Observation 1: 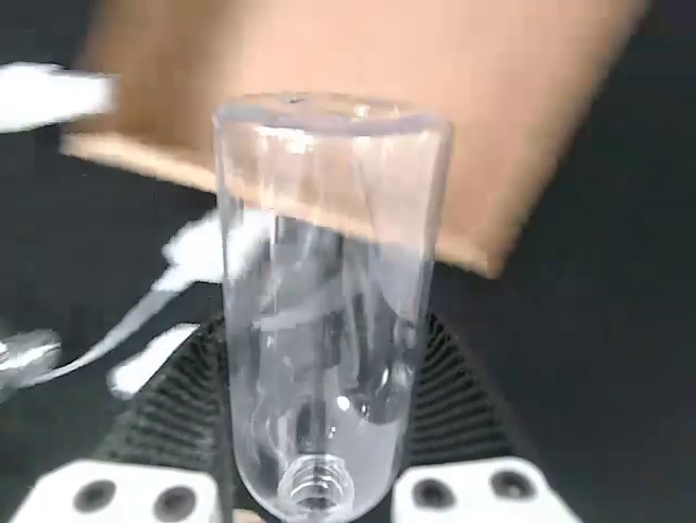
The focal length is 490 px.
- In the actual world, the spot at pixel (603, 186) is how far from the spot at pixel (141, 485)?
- 23.2 centimetres
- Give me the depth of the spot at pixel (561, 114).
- 22.5 centimetres
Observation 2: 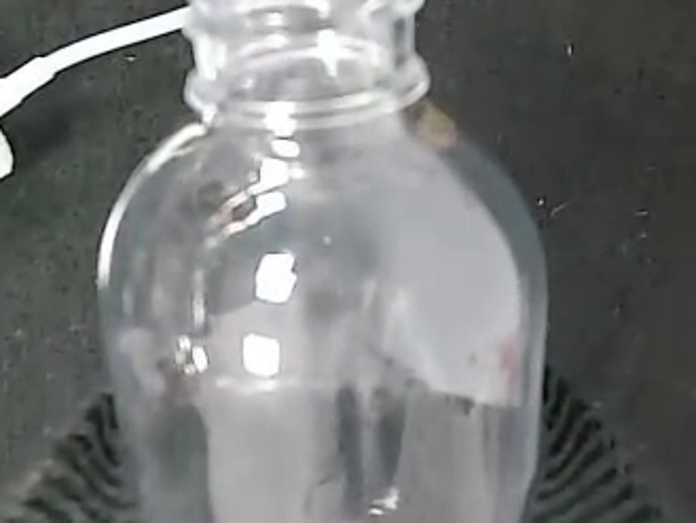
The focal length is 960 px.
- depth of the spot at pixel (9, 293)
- 19.4 centimetres
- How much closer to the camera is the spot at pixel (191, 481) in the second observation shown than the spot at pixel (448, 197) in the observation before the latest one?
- 12.9 centimetres
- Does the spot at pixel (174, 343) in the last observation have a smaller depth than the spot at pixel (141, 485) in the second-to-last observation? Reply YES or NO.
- NO
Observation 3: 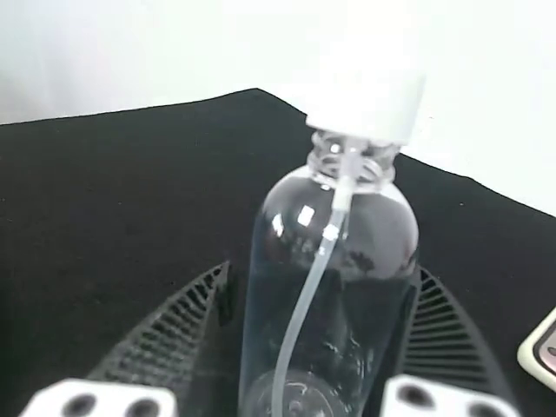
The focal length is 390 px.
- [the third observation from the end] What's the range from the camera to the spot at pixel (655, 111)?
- 23.1 centimetres
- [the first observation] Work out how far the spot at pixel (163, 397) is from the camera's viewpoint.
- 9.6 centimetres
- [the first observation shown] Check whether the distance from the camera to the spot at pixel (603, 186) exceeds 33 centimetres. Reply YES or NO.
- NO
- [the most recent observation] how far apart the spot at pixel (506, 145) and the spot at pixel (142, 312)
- 31.1 centimetres
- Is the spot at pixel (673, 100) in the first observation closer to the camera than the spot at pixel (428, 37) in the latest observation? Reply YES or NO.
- YES
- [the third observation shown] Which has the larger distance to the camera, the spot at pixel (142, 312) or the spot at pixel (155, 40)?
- the spot at pixel (155, 40)
